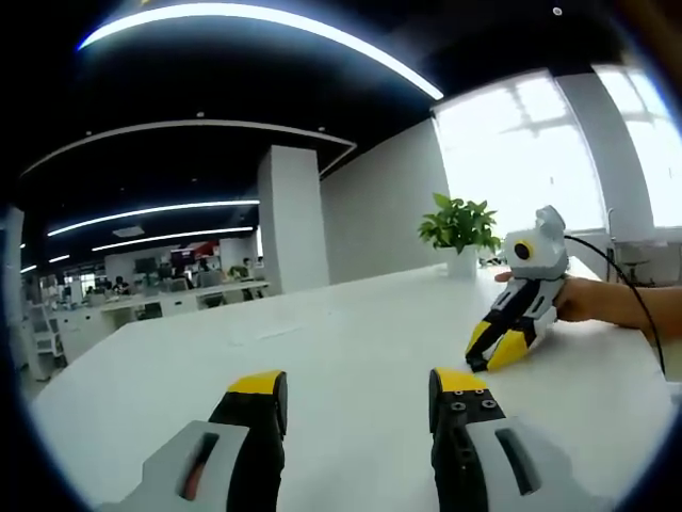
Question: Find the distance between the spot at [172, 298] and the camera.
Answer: About 1.65 metres.

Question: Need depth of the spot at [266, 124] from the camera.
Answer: Its depth is about 2.35 metres.

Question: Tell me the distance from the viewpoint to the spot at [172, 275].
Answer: Somewhere near 3.71 metres.

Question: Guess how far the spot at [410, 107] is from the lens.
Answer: The depth is 2.33 metres.

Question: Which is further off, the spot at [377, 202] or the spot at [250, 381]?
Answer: I think the spot at [377, 202].

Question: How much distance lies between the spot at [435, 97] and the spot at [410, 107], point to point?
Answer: My estimate is 0.64 metres.

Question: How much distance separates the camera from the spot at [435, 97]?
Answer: That's 1.77 metres.

